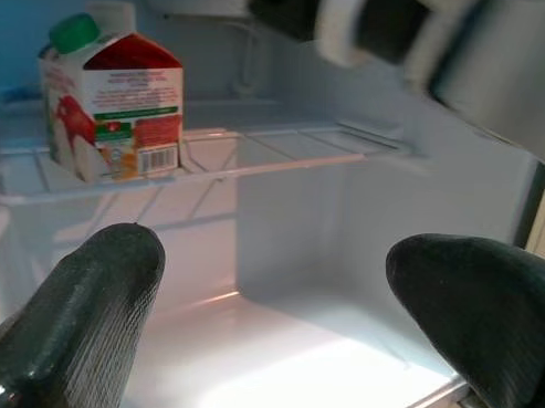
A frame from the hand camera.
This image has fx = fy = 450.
<question>How wide do my fingers need to spread to hold the juice carton at pixel column 113, row 107? A rough figure will do.</question>
<answer>~9 centimetres</answer>
<question>Guess how far the juice carton at pixel column 113, row 107 is from the lens. A rough figure will do.</question>
<answer>~28 centimetres</answer>
